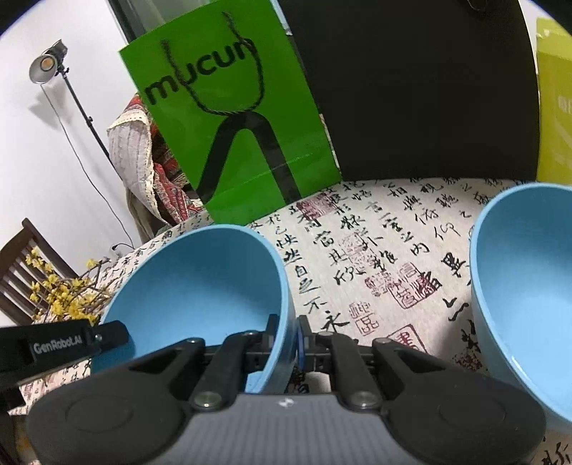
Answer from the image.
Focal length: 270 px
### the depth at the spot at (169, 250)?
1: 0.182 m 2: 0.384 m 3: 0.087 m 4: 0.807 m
1: 0.182 m

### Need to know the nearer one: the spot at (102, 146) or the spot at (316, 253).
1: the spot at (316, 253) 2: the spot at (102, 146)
1: the spot at (316, 253)

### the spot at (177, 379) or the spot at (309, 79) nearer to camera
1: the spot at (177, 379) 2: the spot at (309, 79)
1: the spot at (177, 379)

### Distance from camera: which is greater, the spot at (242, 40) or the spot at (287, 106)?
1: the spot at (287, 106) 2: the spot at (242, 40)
1: the spot at (287, 106)

